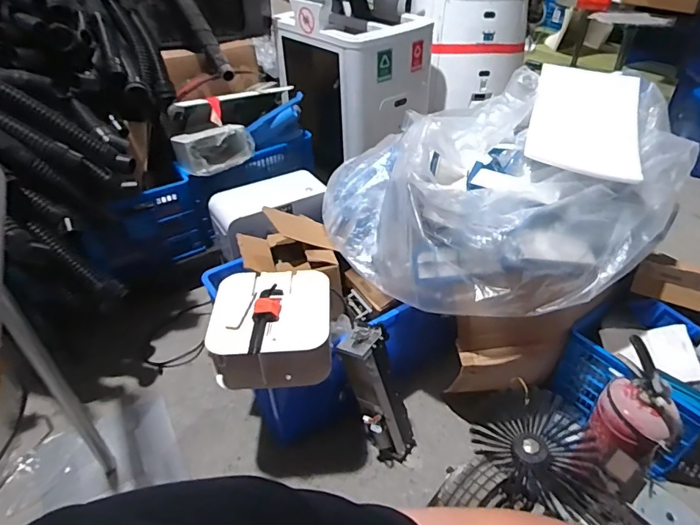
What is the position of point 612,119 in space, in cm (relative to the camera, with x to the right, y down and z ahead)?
(68.0, -36.9, 115.7)

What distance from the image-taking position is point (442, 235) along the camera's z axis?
102.5 centimetres

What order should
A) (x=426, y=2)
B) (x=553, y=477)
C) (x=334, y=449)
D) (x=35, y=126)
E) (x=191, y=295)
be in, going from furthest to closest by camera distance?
1. (x=426, y=2)
2. (x=191, y=295)
3. (x=334, y=449)
4. (x=35, y=126)
5. (x=553, y=477)

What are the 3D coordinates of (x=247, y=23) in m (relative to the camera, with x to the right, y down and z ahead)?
(-0.385, -0.912, 1.814)

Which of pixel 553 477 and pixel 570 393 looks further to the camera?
pixel 570 393

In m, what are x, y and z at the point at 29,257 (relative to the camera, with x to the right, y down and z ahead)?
(-0.706, -0.012, 1.093)

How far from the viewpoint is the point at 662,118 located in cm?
118.1

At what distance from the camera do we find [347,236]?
1237 mm

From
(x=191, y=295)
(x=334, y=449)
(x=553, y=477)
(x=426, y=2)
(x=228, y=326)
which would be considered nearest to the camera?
(x=553, y=477)

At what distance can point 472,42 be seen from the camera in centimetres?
191.5

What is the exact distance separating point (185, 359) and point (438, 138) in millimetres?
969

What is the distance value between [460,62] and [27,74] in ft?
4.982

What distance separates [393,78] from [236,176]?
0.690 m

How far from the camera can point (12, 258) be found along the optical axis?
3.521 ft

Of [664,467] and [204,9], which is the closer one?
[664,467]

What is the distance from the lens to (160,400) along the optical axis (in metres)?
1.297

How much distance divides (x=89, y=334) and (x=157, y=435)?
1.027ft

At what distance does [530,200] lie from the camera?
38.33 inches

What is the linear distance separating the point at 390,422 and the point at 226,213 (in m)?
0.822

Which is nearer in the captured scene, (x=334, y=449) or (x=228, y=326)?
(x=228, y=326)

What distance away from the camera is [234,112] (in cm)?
181.6

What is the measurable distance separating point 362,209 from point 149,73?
0.830 metres

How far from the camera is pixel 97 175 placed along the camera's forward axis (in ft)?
3.817
